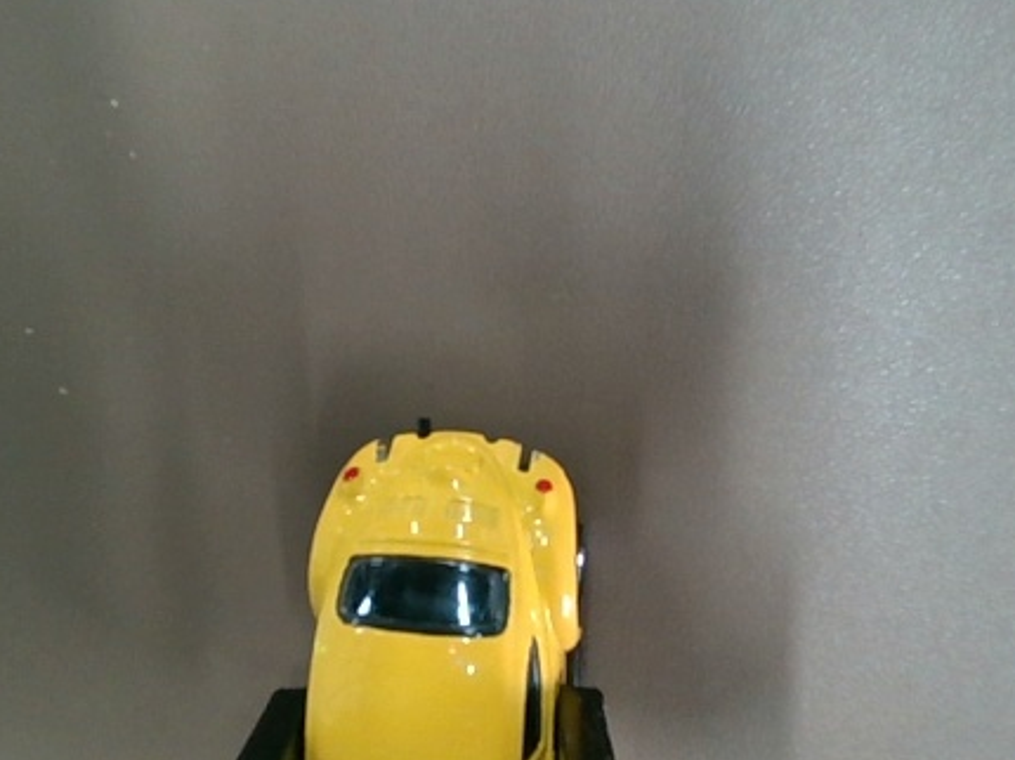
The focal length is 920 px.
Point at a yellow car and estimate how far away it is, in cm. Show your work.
Position in the image: (444, 548)
Edge pixels: (309, 683), (557, 690)
Span in pixels = √((557 - 309)² + (690 - 683)²) = 248 px
Real span ≈ 3.8 cm
Depth = focal length · real span / span in pixels = 920 · 3.8 / 248 = 14.1 cm
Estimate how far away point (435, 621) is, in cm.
13.4
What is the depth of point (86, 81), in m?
0.168
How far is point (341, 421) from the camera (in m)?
0.167
